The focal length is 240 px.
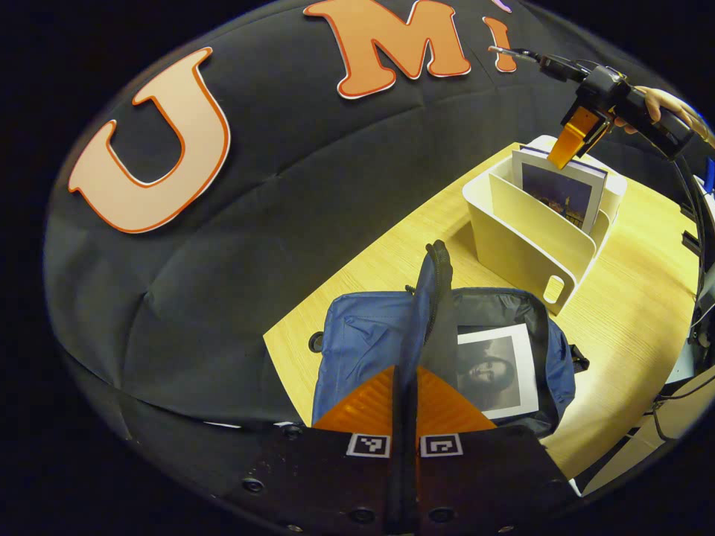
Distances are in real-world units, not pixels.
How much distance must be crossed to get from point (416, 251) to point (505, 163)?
30.8cm

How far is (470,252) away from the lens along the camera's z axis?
486 millimetres

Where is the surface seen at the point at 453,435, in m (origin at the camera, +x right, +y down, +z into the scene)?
(0.031, 0.069, 0.060)

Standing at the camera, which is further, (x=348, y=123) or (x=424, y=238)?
(x=424, y=238)

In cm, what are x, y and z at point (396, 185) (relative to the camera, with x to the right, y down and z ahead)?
(8.7, -22.2, 52.8)

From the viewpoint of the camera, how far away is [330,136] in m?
0.354

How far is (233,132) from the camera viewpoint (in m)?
0.259

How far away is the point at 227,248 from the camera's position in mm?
404

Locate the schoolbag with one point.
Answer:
(369, 327)

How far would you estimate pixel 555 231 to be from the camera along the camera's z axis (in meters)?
0.291

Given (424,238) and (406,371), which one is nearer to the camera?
(406,371)

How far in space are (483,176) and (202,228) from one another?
0.501m

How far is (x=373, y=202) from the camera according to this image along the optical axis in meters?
0.528

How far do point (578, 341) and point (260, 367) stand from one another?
739 mm

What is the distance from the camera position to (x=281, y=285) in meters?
0.545

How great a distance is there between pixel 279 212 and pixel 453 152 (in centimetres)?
47.9

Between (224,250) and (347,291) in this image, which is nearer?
(224,250)

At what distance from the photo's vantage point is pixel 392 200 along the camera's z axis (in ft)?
1.825
